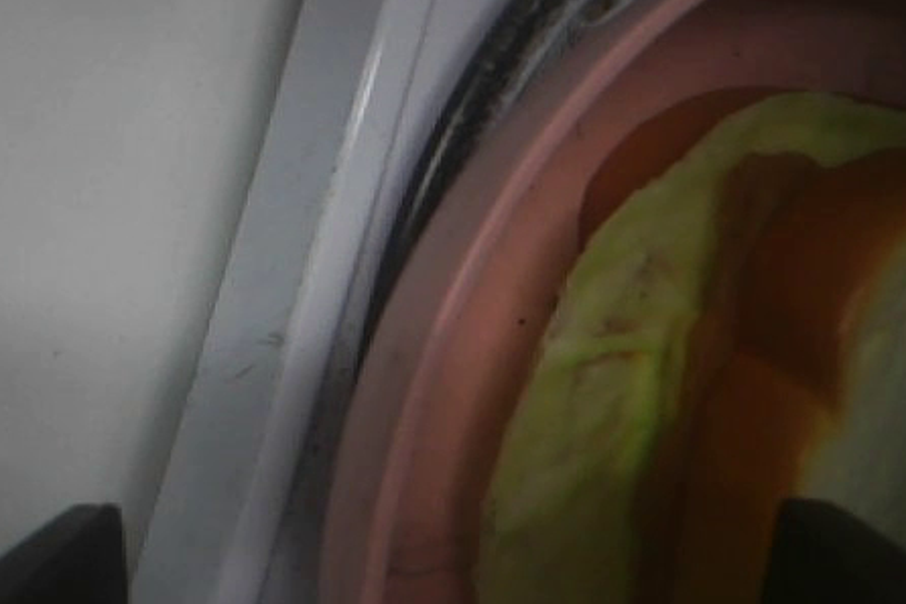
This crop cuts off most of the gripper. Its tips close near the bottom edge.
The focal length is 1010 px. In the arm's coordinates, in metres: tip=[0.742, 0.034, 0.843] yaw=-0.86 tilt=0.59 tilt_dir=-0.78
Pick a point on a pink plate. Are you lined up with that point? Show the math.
Pink plate: at (904, 11)
Spot straight below the gripper: (348, 494)
Error right in the image ≈ 0.127 m
Error up in the image ≈ 0.061 m
Image right, in the arm's axes = (cos(yaw), sin(yaw)) = (cos(-0.86), sin(-0.86)) = (0.652, -0.758)
Image up, in the arm's axes = (-sin(yaw), cos(yaw)) = (0.758, 0.652)
Move = error right · image right + error up · image up = 0.127 · (0.652, -0.758) + 0.061 · (0.758, 0.652) = (0.129, -0.056) m
Target = tip + move = (0.742, 0.034) + (0.129, -0.056) = (0.871, -0.022) m
Distance to move = √(0.129² + (-0.056)²) = 0.141 m
Lined up (within 0.02 m)? 0.141 ≥ 0.02, so no
